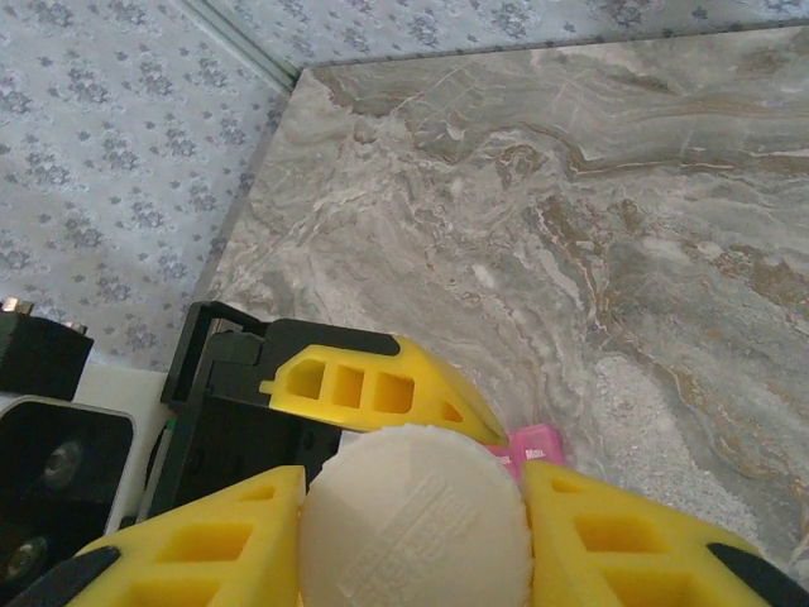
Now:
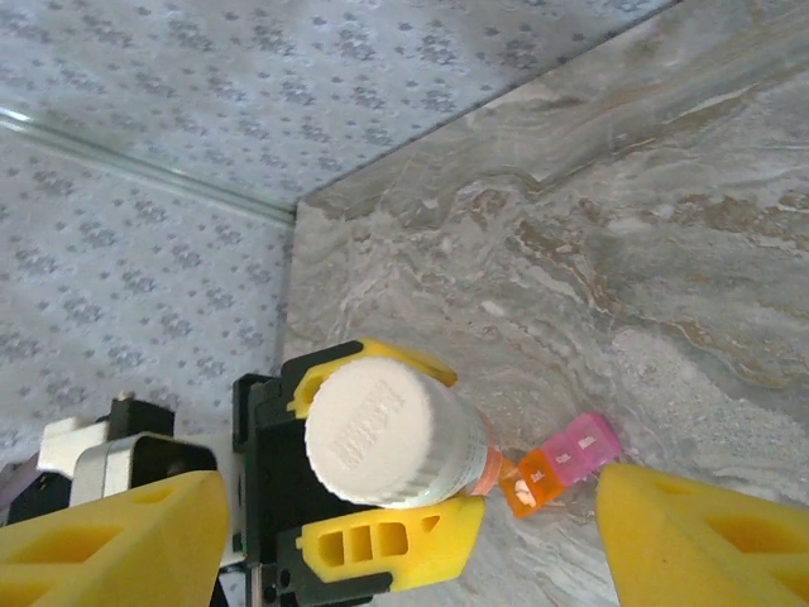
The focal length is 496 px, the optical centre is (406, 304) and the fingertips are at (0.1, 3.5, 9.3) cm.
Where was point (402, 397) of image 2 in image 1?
[472, 514]
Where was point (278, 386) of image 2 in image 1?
[257, 352]
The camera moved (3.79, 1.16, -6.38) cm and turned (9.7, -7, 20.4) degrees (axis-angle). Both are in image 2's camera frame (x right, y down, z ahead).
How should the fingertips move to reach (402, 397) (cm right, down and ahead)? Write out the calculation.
Match in image 1: (472, 514)
Lens distortion: small
Corrected for the turn = (472, 514) rotated by (-9.7, 7, -20.4) degrees = (637, 576)
Disparity in x = 637 − 402 = 235 px
Pixels from centre = 637 − 406 = 231 px
Depth = (focal length × move right − pixels from centre × move ahead) ÷ disparity = (496 × 3.79 − 231 × (-6.38)) ÷ 235 = (1879.84 − (-1473.78)) ÷ 235 = 3353.62 ÷ 235 = 14.3 cm
Right of the camera = (x − centre x) × depth ÷ focal length = (402 − 406) × 14.3 ÷ 496 = -0.1 cm
Down from the camera = (y − centre y) × depth ÷ focal length = (397 − 304) × 14.3 ÷ 496 = 2.7 cm
From the fingertips = (right, down, depth) − fingertips = (-0.1, 2.7, 14.3) − (0.1, 3.5, 9.3) = (-0.2, -0.8, 5.0) cm
Between the fingers? no
